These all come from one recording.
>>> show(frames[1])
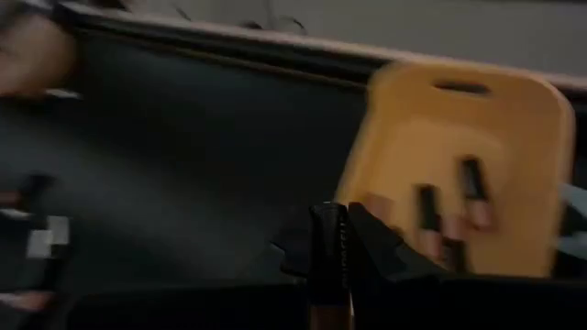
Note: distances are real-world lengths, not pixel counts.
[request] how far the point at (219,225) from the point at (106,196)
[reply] 0.147m.
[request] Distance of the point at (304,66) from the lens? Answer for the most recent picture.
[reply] 0.284m.
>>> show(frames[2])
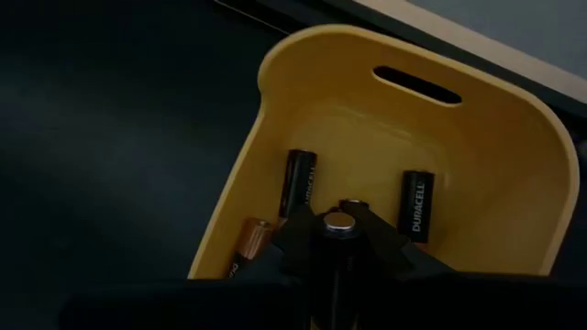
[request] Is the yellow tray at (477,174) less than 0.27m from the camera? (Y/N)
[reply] Y.
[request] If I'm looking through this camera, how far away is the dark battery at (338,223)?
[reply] 0.085m.
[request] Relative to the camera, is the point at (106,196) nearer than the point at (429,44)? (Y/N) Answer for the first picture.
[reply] Y.
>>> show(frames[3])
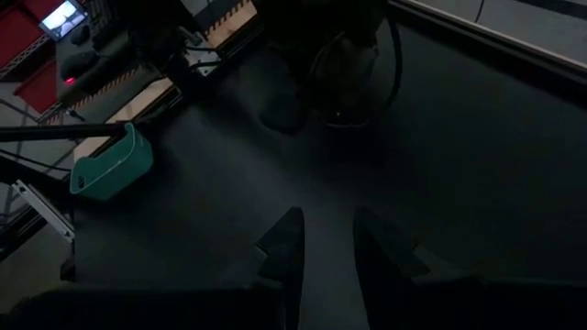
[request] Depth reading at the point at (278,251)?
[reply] 0.073m.
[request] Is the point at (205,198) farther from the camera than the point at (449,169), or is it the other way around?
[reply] The point at (205,198).
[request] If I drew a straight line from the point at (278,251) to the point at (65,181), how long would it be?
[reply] 0.742m.
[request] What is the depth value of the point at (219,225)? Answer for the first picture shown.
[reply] 0.260m.
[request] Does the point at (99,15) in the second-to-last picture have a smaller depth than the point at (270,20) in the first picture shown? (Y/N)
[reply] Y.
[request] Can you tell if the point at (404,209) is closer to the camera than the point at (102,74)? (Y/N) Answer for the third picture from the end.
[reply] Y.
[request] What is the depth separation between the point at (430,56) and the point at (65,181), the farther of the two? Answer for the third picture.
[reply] 0.197m.
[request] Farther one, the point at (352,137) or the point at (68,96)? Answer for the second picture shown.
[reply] The point at (68,96).
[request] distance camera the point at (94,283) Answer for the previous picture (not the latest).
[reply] 0.160m.
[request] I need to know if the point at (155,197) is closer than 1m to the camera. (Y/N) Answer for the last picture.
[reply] Y.
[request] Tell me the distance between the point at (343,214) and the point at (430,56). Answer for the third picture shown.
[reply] 0.269m.
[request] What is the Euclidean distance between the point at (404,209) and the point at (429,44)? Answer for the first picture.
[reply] 1.143m.
